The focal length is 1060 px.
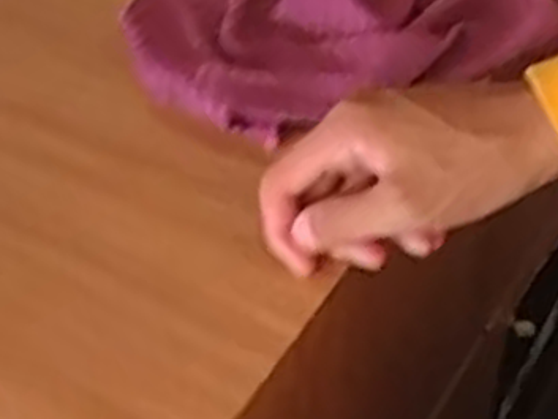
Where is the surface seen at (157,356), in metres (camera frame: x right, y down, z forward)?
(-0.053, 0.064, 0.461)

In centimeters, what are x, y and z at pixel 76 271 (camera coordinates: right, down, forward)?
(-9.5, 2.9, 49.6)

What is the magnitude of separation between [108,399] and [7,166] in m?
0.16

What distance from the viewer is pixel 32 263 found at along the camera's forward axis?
50.0cm

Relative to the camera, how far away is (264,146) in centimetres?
53.3

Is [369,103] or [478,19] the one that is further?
[478,19]

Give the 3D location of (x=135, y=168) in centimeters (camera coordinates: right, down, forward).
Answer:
(-7.3, -2.1, 53.9)

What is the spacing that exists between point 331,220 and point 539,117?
0.10 metres

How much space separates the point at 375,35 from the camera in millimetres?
558

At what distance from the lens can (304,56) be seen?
1.822 feet

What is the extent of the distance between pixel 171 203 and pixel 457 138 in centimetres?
15.6

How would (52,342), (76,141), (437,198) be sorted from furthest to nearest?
1. (76,141)
2. (52,342)
3. (437,198)

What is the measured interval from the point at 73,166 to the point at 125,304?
94 mm

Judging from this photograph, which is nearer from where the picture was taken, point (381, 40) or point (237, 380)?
point (237, 380)

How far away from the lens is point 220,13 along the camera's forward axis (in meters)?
0.60

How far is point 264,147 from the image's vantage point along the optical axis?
0.53 meters

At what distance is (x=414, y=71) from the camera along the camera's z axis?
54.8 cm

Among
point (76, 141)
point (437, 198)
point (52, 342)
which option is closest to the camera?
point (437, 198)

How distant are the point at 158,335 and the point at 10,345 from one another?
0.07 meters

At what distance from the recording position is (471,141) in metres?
0.43

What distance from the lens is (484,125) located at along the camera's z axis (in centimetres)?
43.5

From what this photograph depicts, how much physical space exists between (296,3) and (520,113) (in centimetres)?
19.3
